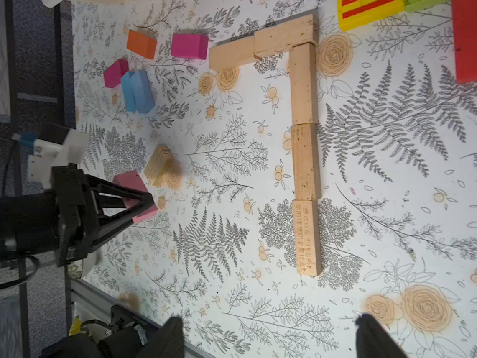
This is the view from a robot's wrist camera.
gripper-frame in-plane TCP move to the red block at (x=476, y=6) - 15 cm to the right, 10 cm up
wrist-cam TCP alignment to the pink block at (x=189, y=44) - 11 cm to the left, 6 cm up
forward reach from fingertips to the red block at (x=476, y=6) - 18 cm
tool tip to the pink block at (x=189, y=44) along axis - 36 cm
